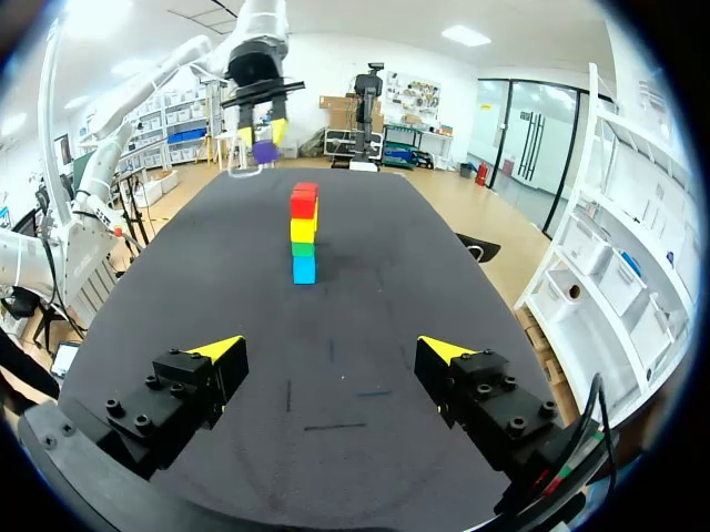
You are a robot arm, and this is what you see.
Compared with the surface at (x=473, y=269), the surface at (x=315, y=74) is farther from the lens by 303.2 cm.
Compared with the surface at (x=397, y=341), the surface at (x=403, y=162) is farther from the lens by 387.6 cm.
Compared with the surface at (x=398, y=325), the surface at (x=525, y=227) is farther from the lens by 233.2 cm.
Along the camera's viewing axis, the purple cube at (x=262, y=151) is 28.2 cm out.
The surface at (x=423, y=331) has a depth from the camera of 27.8 cm.
